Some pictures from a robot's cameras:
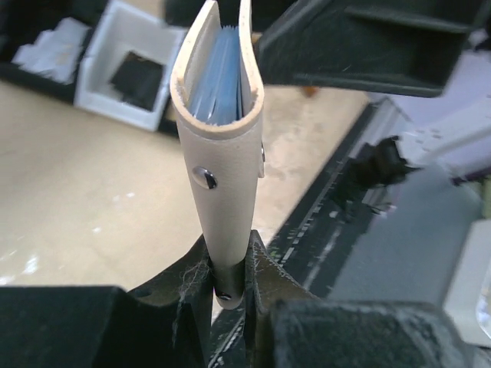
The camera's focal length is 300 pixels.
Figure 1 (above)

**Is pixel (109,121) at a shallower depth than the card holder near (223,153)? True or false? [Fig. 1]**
False

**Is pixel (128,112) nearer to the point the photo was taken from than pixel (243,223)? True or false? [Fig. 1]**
False

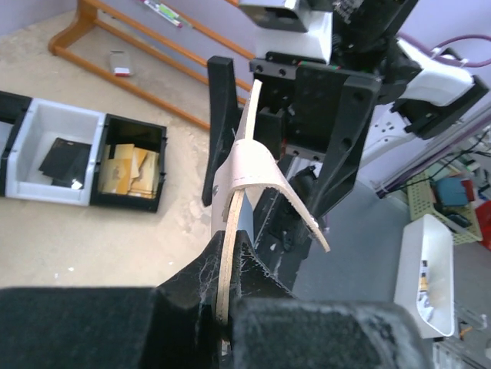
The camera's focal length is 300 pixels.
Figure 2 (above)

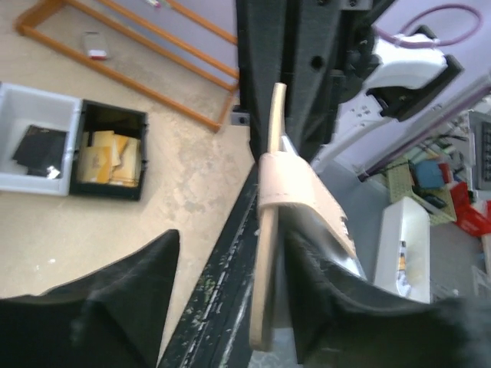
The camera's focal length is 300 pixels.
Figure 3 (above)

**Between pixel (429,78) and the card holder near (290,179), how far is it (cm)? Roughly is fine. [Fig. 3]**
About 44 centimeters, straight-line.

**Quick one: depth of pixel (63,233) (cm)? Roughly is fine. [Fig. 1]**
Close to 42 centimeters.

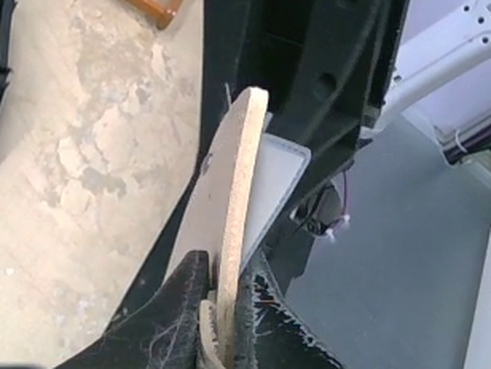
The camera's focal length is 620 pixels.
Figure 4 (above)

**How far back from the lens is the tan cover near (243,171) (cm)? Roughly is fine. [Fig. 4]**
Roughly 14 centimeters.

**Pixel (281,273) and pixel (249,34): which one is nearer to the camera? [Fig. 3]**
Pixel (281,273) is the nearer one.

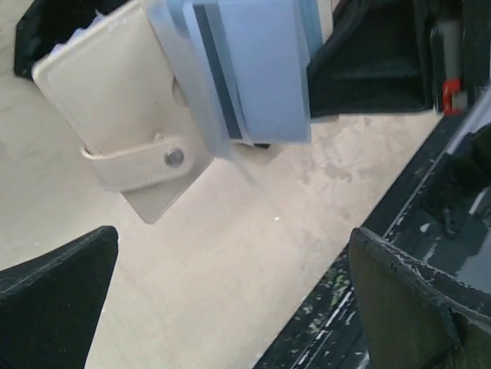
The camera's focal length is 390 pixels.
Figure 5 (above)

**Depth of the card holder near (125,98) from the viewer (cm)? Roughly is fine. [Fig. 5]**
It's about 19 centimeters away.

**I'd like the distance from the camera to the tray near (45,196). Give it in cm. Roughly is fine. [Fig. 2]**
Roughly 51 centimeters.

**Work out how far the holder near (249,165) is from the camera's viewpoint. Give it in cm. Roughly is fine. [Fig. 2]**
Somewhere near 13 centimeters.

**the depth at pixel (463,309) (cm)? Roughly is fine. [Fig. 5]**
Approximately 7 centimeters.

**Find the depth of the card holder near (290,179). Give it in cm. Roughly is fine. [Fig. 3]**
It's roughly 11 centimeters from the lens.

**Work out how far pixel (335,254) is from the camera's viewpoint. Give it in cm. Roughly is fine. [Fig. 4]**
Roughly 75 centimeters from the viewpoint.

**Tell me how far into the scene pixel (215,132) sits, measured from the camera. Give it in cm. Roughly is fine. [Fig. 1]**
It's roughly 6 centimeters from the lens.

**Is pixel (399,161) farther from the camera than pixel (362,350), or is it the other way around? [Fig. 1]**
The more distant is pixel (399,161).

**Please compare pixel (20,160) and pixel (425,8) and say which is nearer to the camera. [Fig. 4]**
Pixel (20,160), I think.

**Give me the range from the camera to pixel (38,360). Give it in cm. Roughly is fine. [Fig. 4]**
52 centimeters, roughly.

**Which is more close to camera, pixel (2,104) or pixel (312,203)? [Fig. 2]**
Closer: pixel (312,203)

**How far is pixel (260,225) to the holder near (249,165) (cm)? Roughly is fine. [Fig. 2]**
Roughly 58 centimeters in a straight line.

